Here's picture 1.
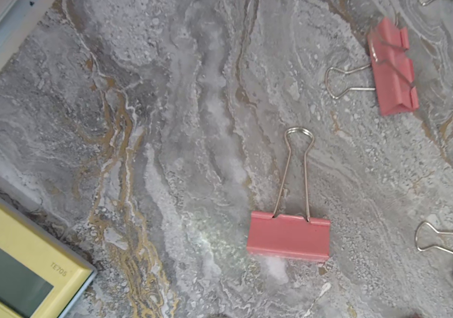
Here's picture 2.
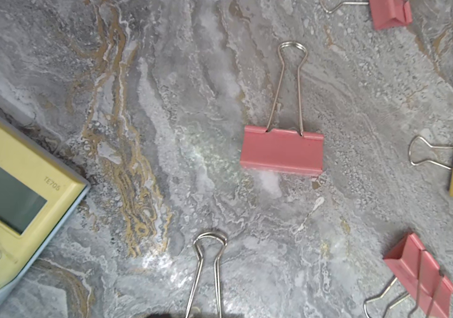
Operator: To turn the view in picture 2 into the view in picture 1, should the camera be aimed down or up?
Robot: up
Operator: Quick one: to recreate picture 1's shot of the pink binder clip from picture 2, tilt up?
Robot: yes
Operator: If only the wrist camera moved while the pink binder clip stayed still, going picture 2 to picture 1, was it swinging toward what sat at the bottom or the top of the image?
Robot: the top
